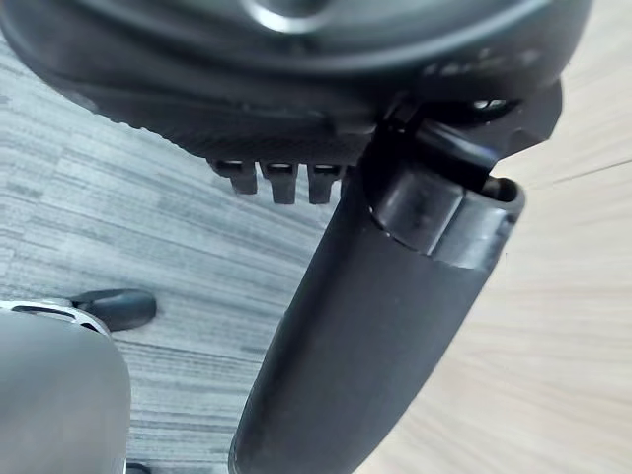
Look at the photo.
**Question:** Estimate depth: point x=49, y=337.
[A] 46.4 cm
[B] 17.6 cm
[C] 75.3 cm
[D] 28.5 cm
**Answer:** B

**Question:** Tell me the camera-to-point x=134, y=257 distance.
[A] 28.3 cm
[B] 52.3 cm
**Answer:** B

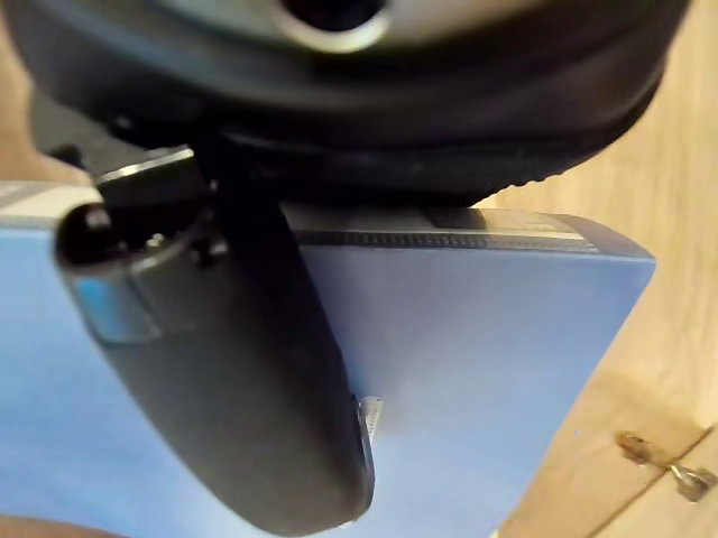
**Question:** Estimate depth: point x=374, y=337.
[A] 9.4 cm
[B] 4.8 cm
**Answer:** A

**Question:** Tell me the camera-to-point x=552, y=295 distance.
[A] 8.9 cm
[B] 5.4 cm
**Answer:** A

